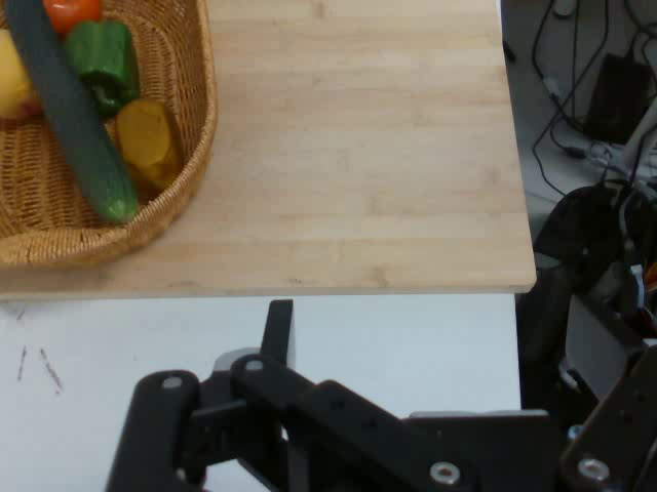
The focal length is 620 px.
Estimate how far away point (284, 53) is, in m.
0.65
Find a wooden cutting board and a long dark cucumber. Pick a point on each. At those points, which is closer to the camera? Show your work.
Wooden cutting board: at (358, 154), depth ~ 59.2 cm
Long dark cucumber: at (76, 123), depth ~ 48.8 cm
Comparison: 48.8 < 59.2
Closer to the camera: long dark cucumber
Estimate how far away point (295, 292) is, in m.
0.53
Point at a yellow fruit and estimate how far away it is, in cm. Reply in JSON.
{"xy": [15, 93], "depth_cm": 56.3}
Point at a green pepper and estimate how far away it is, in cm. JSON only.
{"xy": [108, 57], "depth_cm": 56.5}
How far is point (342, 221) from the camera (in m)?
0.56
